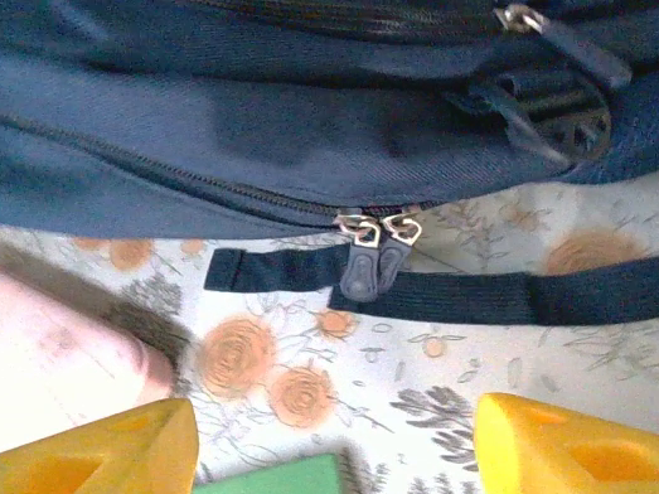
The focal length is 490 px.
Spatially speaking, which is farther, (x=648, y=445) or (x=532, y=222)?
(x=532, y=222)

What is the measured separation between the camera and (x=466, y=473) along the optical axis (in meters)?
0.194

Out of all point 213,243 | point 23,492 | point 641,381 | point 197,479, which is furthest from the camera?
point 213,243

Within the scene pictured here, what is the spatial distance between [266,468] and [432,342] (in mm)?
91

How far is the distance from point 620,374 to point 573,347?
1.9 centimetres

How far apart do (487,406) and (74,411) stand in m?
0.199

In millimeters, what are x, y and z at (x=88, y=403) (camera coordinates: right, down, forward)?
(-108, 70, 221)

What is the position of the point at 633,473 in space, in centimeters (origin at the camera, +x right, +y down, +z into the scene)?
(4.4, 3.3, 7.1)

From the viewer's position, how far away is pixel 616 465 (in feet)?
0.239

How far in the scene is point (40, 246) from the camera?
326mm

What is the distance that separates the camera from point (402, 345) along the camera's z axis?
0.740ft

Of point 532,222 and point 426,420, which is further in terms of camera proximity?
point 532,222

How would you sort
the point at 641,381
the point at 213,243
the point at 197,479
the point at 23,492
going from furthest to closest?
1. the point at 213,243
2. the point at 197,479
3. the point at 641,381
4. the point at 23,492

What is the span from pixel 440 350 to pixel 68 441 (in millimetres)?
171

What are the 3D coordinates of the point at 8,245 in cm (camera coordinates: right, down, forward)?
(-22.1, -0.1, 33.6)

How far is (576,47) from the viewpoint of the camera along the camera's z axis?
145 millimetres

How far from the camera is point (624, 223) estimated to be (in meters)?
0.224

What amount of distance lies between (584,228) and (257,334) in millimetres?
165

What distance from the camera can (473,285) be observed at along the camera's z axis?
22.8 cm

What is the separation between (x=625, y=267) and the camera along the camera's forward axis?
0.698 ft

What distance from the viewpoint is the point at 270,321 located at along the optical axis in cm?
25.0

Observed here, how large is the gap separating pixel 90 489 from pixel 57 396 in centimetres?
19.4

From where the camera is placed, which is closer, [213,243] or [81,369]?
[81,369]
